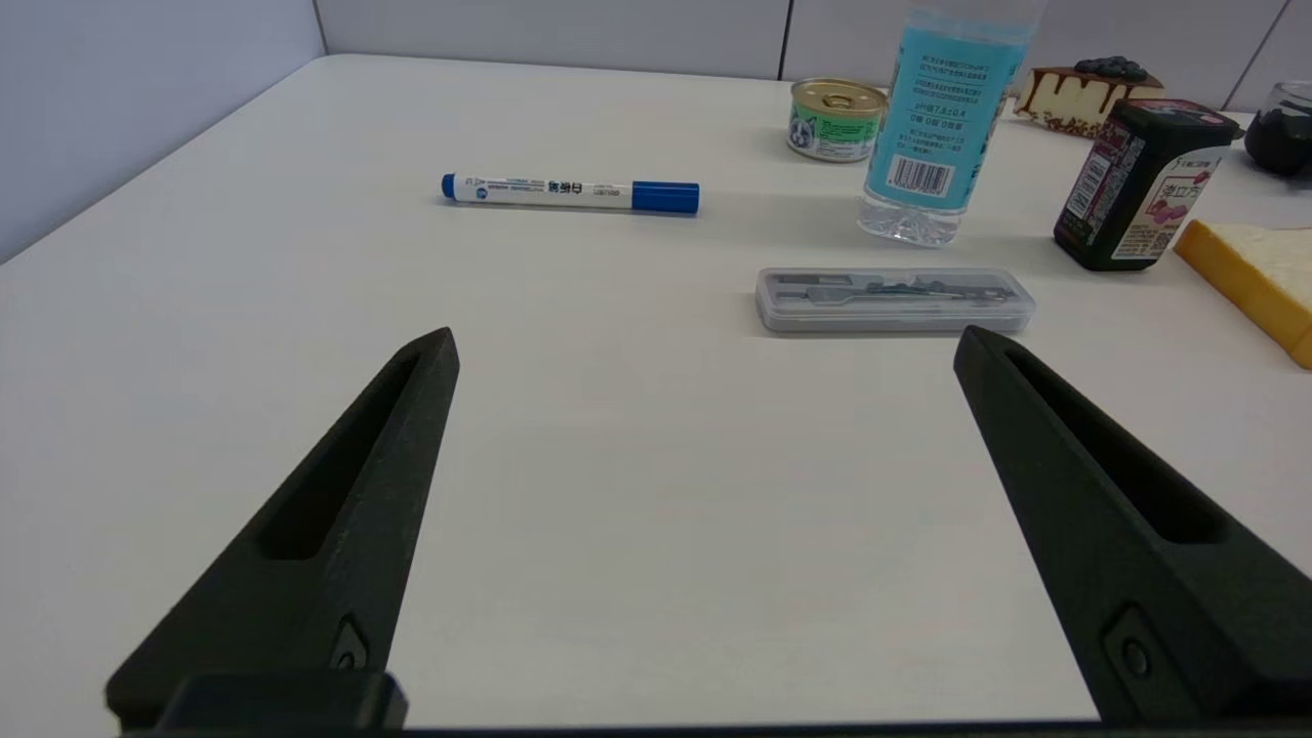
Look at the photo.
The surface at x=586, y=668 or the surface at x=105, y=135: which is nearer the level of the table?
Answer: surface at x=586, y=668
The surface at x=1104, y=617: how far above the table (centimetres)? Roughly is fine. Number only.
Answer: 10
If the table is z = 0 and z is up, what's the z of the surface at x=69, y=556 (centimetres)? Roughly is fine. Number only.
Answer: 0
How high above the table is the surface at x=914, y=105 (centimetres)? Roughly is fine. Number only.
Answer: 7
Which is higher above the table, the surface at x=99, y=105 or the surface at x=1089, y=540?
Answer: surface at x=1089, y=540
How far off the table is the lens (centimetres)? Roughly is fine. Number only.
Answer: 17
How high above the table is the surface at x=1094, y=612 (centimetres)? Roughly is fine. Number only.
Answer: 10
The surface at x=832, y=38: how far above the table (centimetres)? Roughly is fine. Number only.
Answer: 4
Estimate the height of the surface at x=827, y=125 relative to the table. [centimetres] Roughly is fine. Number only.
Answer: 2
